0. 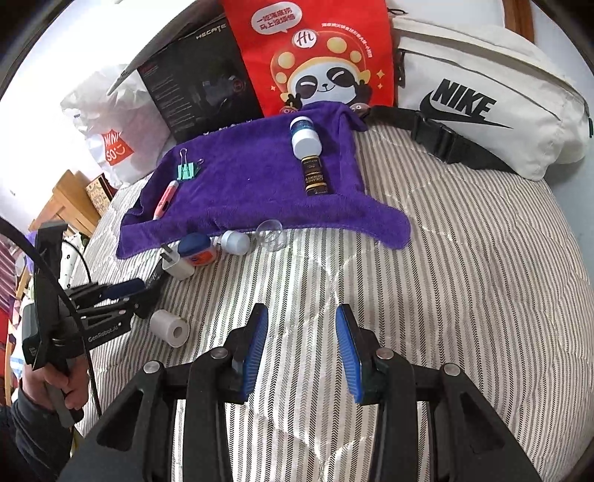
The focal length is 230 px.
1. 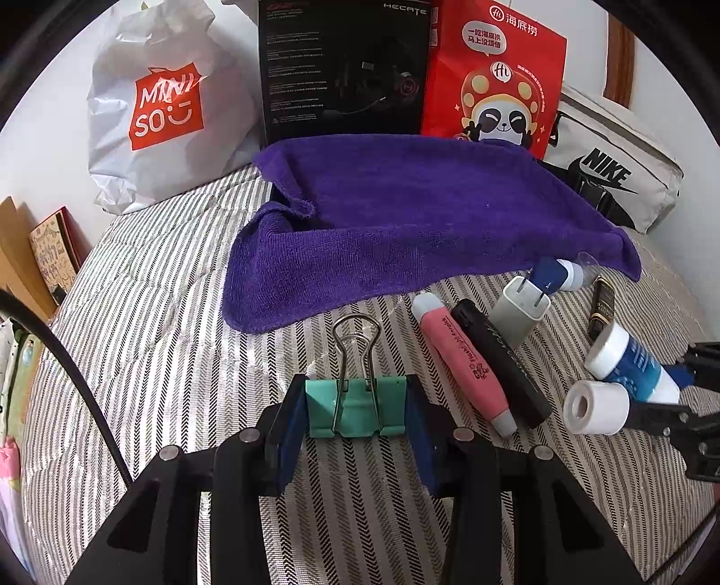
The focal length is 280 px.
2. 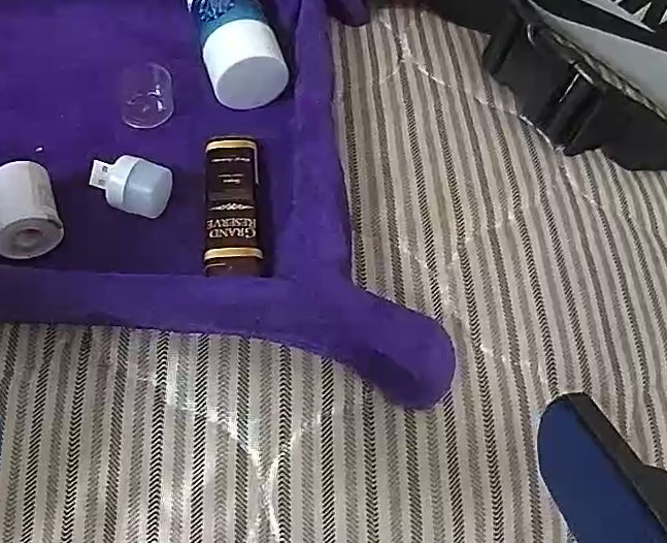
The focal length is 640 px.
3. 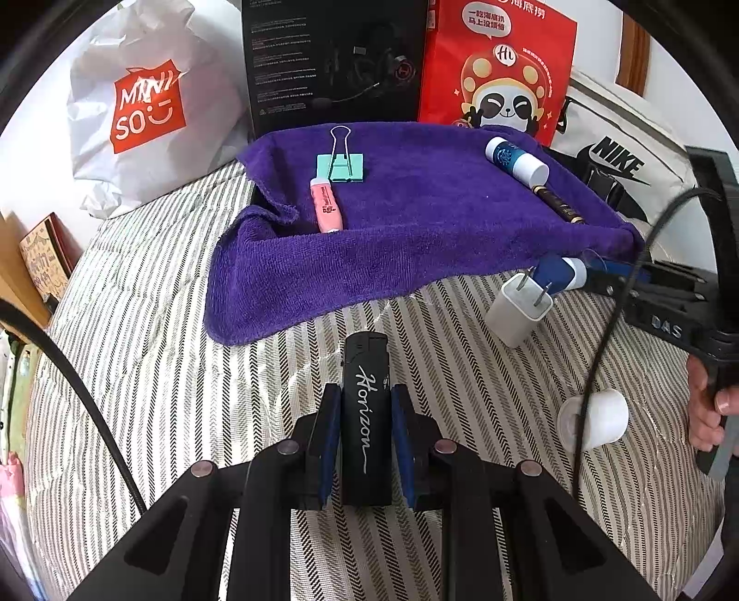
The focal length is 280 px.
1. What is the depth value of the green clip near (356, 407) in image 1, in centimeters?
Roughly 10.9 centimetres.
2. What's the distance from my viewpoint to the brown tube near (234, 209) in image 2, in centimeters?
Roughly 26.0 centimetres.
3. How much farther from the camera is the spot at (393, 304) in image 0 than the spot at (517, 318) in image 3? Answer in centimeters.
3.7 centimetres.
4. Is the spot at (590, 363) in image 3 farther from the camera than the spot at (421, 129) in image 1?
No.
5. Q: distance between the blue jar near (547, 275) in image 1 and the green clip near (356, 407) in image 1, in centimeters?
Roughly 13.2 centimetres.
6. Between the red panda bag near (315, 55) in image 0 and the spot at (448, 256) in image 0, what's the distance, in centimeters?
Roughly 32.1 centimetres.
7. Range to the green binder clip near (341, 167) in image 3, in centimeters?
Roughly 22.5 centimetres.
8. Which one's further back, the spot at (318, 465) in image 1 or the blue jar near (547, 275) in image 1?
The blue jar near (547, 275) in image 1.
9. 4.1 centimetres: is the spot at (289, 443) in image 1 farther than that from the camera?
Yes.
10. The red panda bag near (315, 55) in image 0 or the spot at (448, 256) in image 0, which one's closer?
The spot at (448, 256) in image 0.
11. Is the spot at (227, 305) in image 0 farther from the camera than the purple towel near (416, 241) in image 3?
Yes.
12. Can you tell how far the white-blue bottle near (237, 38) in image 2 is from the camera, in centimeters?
Roughly 27.3 centimetres.
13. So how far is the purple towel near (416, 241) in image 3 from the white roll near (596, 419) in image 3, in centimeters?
Roughly 12.7 centimetres.
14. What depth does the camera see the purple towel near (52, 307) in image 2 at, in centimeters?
Roughly 21.7 centimetres.
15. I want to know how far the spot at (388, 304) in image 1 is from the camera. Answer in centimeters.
Roughly 15.9 centimetres.
